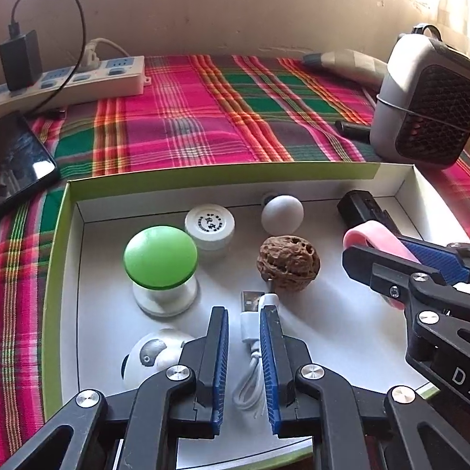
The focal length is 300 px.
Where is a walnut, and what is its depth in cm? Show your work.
Pixel: (289, 261)
Edge pixels: (256, 263), (320, 263)
Span in pixels = 320 − 256 = 64 px
True span ≈ 3.2 cm
Distance = focal length × true span / span in pixels = 300 × 3.2 / 64 = 15.0 cm
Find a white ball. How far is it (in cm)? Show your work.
Pixel: (284, 211)
Edge pixels: (261, 215), (303, 215)
Span in pixels = 303 − 261 = 42 px
True span ≈ 2.5 cm
Distance = focal length × true span / span in pixels = 300 × 2.5 / 42 = 17.9 cm
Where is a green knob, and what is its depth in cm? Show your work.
Pixel: (161, 256)
Edge pixels: (123, 257), (197, 257)
Span in pixels = 197 − 123 = 74 px
True span ≈ 3.3 cm
Distance = focal length × true span / span in pixels = 300 × 3.3 / 74 = 13.4 cm
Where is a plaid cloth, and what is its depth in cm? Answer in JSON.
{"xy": [284, 110], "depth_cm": 29.5}
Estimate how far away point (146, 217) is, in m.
0.172
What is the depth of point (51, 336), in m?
0.095
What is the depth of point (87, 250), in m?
0.153
